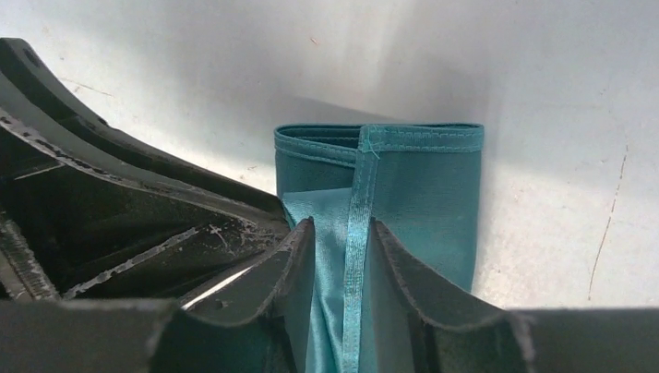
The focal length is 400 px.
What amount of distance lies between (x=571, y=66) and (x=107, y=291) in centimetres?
18.6

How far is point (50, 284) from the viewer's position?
123mm

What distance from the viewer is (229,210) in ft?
0.50

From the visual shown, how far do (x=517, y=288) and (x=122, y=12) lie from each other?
0.24 metres

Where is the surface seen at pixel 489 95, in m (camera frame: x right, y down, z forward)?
(0.064, -0.036, 0.156)

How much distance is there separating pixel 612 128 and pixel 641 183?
24mm

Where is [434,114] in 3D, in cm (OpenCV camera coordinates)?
(4.4, -3.1, 16.7)

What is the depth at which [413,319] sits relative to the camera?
0.06 meters

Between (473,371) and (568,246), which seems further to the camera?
(568,246)

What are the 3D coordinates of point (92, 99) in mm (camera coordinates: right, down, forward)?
(-143, -53, 243)

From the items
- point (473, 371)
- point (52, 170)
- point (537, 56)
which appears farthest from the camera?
point (537, 56)

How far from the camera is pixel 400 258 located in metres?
0.10

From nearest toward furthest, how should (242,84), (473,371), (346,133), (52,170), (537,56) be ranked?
(473,371) → (52,170) → (537,56) → (346,133) → (242,84)

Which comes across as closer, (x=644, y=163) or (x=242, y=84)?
(x=644, y=163)

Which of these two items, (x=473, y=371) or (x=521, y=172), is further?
(x=521, y=172)

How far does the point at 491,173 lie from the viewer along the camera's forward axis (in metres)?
0.17

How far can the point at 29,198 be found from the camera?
12.2 cm

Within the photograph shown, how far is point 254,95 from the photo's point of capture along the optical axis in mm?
199

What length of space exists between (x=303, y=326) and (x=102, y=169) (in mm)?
79

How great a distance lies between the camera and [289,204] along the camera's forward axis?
0.570 feet

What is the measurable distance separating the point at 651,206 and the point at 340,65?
5.37 inches

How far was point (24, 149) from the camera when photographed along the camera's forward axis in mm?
119

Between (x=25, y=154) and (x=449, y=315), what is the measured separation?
126 millimetres
